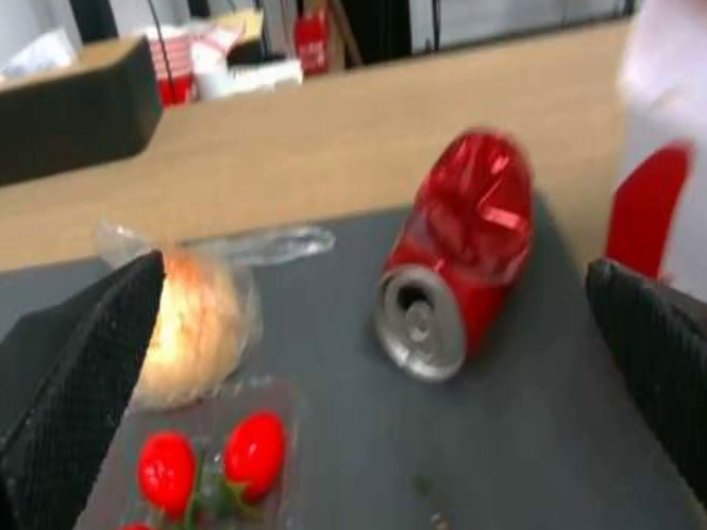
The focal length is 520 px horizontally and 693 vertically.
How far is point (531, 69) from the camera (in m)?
0.538
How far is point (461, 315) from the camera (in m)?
0.257
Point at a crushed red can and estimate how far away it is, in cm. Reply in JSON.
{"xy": [460, 252], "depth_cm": 29.2}
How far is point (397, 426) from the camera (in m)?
0.265
